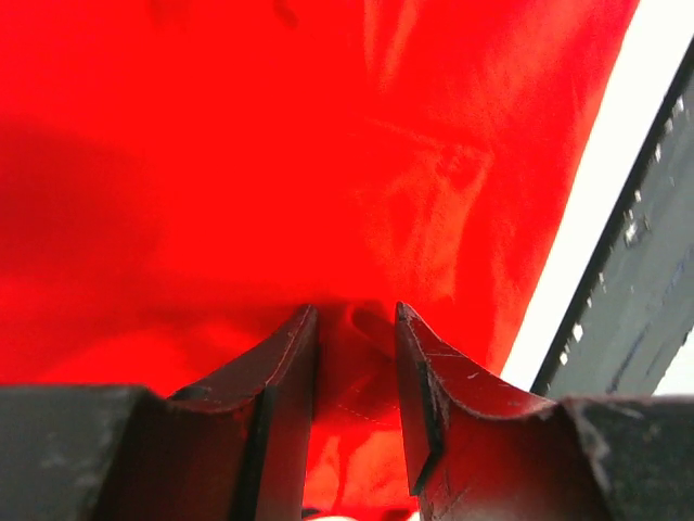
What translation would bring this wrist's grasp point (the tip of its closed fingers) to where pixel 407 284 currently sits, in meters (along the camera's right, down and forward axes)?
(0.021, -0.010, 0.022)

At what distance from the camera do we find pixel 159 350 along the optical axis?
0.473ft

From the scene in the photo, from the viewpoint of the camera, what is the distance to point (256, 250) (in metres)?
0.14

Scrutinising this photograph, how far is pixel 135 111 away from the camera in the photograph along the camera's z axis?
116 mm

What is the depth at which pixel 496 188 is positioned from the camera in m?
0.17

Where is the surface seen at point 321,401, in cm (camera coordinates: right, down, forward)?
(-1.1, 5.1, 15.6)

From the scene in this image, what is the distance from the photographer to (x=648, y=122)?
206mm

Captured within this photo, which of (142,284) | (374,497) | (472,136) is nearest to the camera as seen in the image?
(142,284)

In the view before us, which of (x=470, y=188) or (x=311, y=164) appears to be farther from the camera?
(x=470, y=188)

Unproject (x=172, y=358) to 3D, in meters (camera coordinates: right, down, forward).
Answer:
(-0.063, 0.034, 0.147)

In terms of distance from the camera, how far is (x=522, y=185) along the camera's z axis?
175 millimetres

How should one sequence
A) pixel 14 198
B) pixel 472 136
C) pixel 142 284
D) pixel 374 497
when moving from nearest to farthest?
pixel 14 198 → pixel 142 284 → pixel 472 136 → pixel 374 497

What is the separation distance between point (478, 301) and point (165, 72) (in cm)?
14.7

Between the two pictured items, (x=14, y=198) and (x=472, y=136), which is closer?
(x=14, y=198)

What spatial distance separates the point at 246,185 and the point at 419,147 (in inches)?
2.44

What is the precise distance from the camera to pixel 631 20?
0.17 m

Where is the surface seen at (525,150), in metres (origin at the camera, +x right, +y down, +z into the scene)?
(0.070, -0.045, 0.170)

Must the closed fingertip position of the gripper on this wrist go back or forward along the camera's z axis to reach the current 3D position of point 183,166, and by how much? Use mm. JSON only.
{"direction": "back", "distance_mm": 23}

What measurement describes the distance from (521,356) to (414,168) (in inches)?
5.85

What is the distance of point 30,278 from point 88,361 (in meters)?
0.03

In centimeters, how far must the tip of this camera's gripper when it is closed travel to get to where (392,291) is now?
2.6

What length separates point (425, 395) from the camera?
0.07 metres

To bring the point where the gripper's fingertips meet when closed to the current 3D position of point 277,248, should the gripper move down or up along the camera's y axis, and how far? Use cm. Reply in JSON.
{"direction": "up", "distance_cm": 2.4}

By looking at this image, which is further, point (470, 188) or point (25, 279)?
point (470, 188)

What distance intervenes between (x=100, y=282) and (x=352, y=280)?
0.276 feet

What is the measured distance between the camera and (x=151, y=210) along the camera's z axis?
127 millimetres
